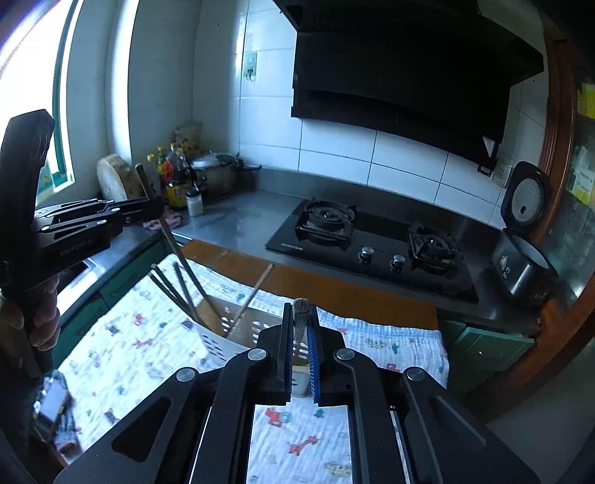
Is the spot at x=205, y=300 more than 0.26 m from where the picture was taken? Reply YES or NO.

YES.

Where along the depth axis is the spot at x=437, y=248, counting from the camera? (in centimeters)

Somewhere near 72.1 cm.

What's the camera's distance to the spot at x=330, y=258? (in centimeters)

Around 71.6 cm.

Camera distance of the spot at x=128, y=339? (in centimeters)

Somewhere near 38.3 cm.

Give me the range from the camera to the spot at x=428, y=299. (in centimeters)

59.0 cm from the camera.

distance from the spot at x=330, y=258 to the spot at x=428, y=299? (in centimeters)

Roughly 33.6 cm.

